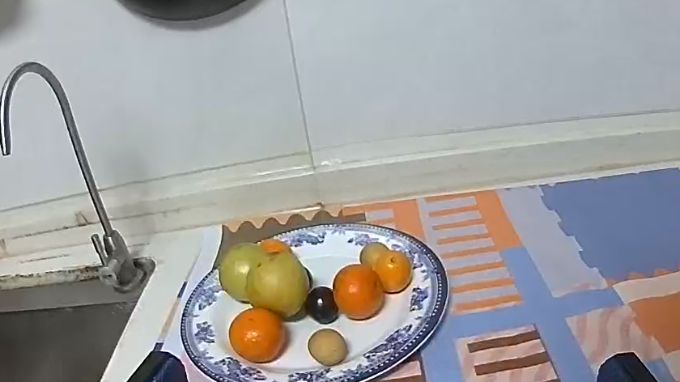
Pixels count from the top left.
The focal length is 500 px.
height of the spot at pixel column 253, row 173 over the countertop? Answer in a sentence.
Measured up from the countertop, the spot at pixel column 253, row 173 is at 0.047 meters.
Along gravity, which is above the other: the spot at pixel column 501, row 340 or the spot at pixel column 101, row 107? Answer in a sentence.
The one that's higher is the spot at pixel column 101, row 107.
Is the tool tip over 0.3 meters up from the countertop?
no
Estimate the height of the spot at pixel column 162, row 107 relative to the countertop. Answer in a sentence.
Relative to the countertop, the height of the spot at pixel column 162, row 107 is 0.142 meters.
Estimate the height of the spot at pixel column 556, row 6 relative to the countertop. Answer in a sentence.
Relative to the countertop, the height of the spot at pixel column 556, row 6 is 0.194 meters.
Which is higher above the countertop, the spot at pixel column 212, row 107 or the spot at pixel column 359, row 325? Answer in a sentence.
Of the spot at pixel column 212, row 107 and the spot at pixel column 359, row 325, the spot at pixel column 212, row 107 is higher.
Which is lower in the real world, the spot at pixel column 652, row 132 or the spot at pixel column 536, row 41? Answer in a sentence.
Of the spot at pixel column 652, row 132 and the spot at pixel column 536, row 41, the spot at pixel column 652, row 132 is lower.
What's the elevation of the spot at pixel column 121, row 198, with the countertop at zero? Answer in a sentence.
Relative to the countertop, the height of the spot at pixel column 121, row 198 is 0.046 meters.
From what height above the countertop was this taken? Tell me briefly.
The camera is 0.254 meters above the countertop.
